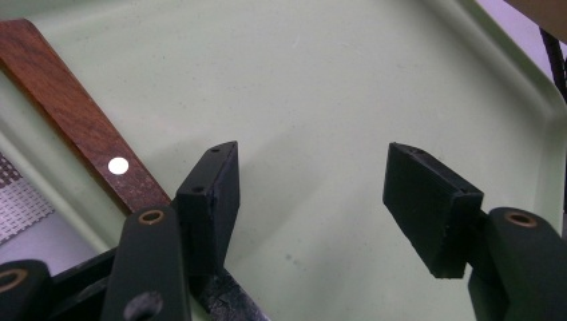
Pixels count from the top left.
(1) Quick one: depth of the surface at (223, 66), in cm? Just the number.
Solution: 14.1
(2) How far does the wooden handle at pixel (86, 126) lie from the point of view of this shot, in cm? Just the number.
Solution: 9.3
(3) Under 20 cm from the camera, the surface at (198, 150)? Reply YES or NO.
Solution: YES
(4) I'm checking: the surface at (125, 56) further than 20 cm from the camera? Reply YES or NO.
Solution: NO
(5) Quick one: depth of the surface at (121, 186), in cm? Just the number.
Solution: 9.1
